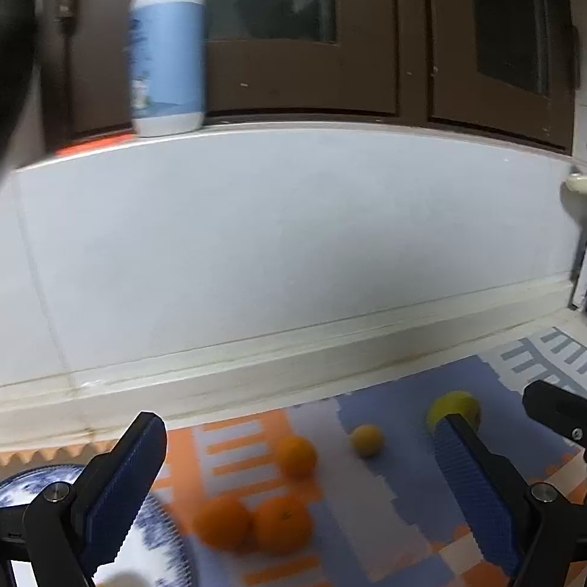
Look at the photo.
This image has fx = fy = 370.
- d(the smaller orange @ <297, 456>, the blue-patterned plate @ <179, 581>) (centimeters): 12.8
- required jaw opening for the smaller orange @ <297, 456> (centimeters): 3.1
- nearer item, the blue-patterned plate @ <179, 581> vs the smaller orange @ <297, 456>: blue-patterned plate
